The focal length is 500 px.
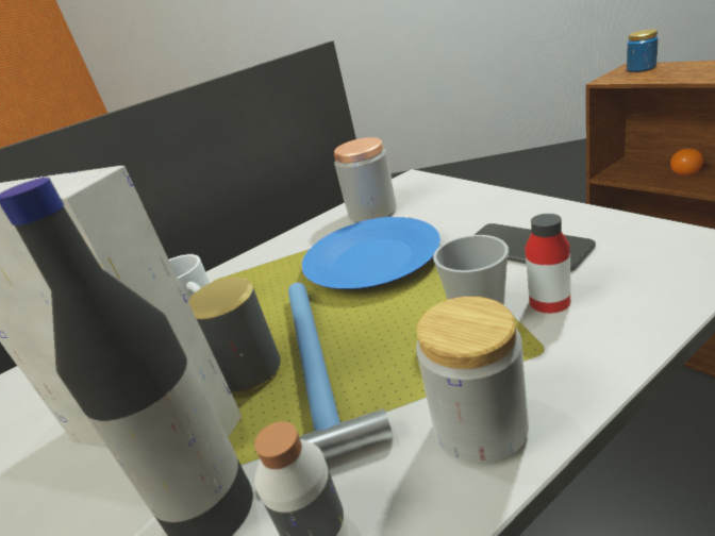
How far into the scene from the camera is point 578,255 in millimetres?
627

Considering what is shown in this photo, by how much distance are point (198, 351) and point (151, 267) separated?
95 millimetres

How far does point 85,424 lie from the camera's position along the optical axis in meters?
0.515

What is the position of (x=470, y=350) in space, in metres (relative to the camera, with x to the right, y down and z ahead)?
(0.081, 0.059, 0.360)

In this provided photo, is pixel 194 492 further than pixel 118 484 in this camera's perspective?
No

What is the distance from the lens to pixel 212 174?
1.006m

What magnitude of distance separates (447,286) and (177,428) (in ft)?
0.991

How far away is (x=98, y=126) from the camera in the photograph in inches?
34.06

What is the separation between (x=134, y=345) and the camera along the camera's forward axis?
0.320m

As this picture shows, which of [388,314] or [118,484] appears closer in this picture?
[118,484]

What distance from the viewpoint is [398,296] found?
653 mm

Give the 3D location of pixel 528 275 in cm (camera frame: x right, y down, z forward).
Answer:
(18.8, 0.9, 55.6)

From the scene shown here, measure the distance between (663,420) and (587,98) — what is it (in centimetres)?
96.5

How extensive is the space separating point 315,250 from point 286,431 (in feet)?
1.502

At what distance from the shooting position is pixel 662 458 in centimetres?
138.5

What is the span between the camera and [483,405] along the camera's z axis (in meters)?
0.376

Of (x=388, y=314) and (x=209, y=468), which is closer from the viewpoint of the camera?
(x=209, y=468)
